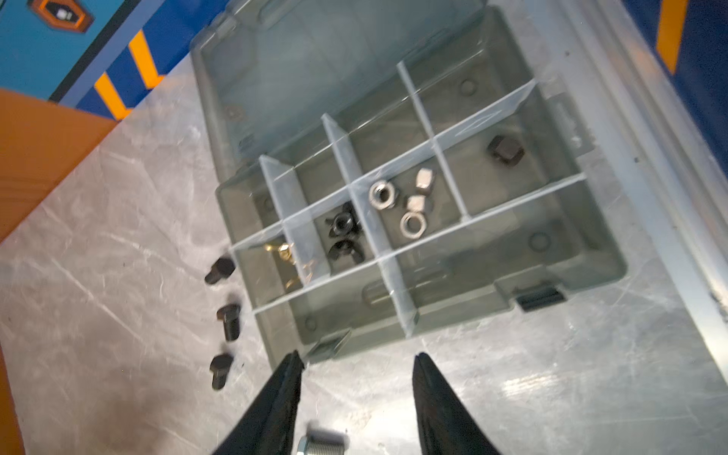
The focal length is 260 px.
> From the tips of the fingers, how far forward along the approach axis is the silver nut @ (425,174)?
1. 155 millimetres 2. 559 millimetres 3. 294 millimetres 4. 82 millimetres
1. 155 millimetres
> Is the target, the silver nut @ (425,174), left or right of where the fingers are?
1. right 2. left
1. right
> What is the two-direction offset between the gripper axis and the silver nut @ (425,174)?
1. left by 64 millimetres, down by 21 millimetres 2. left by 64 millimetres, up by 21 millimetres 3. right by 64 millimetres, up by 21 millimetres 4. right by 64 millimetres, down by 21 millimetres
3. right by 64 millimetres, up by 21 millimetres
